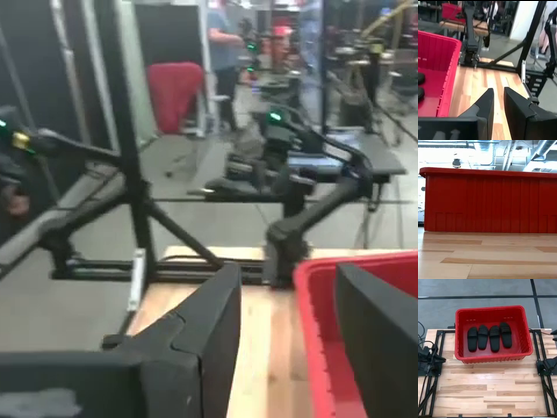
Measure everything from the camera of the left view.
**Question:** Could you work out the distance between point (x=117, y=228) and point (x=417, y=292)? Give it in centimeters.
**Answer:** ~266.6 cm

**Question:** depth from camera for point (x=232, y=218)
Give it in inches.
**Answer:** ~123.5 in

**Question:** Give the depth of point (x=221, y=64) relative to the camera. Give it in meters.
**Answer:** ~3.823 m

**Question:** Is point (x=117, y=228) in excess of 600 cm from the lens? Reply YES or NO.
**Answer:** NO

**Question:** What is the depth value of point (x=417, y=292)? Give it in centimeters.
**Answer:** ~68.6 cm

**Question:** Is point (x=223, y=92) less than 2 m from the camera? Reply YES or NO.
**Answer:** NO

